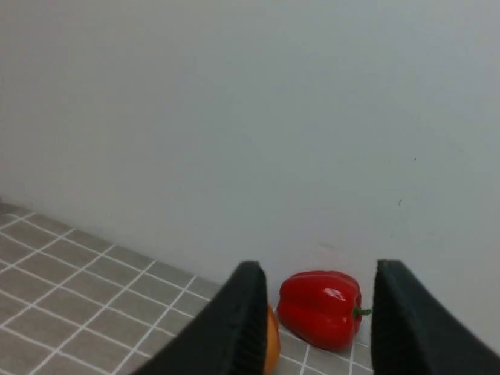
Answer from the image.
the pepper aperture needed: 87 mm.
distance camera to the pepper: 523 mm.
